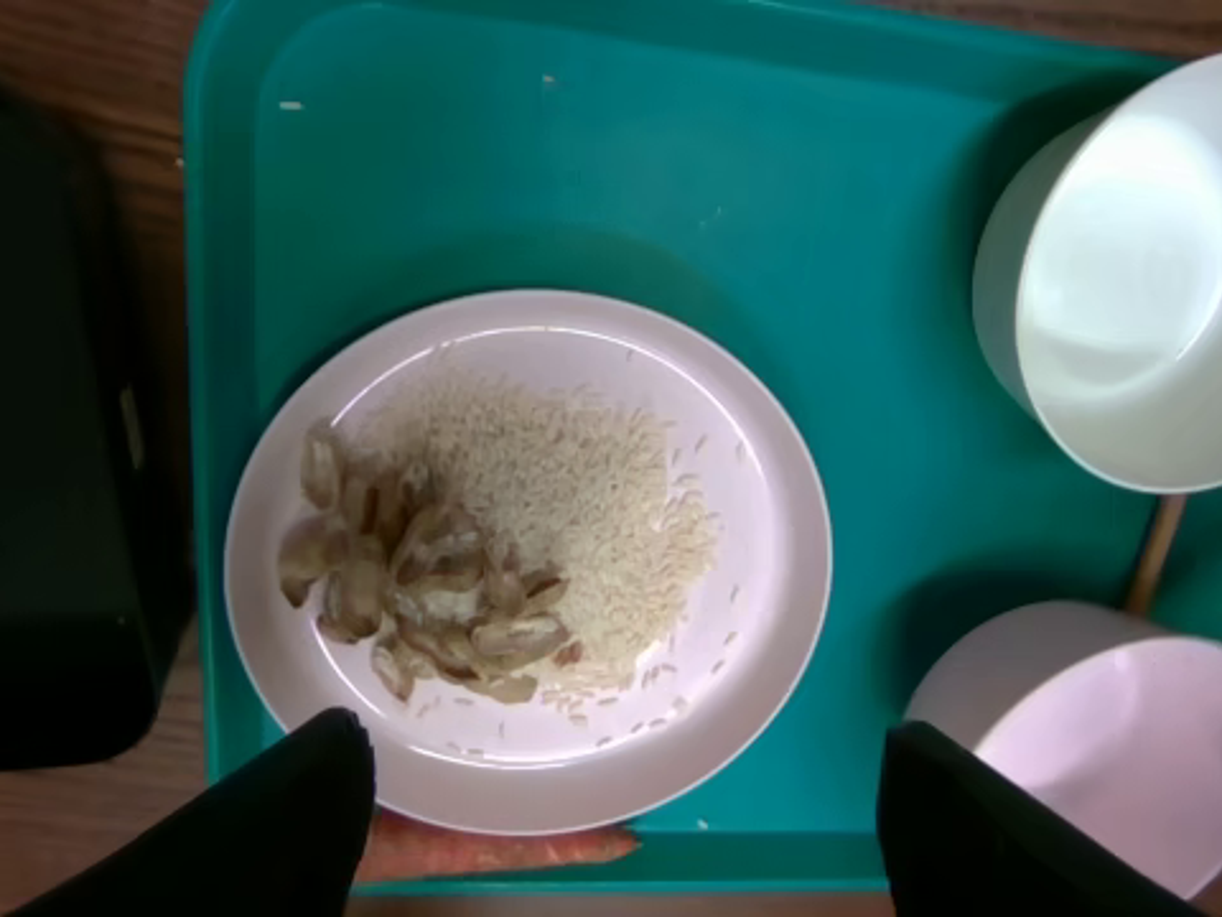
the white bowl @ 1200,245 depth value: 10.4 inches.
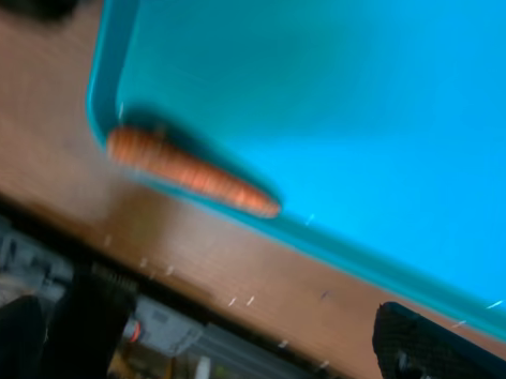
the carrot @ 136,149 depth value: 8.5 inches.
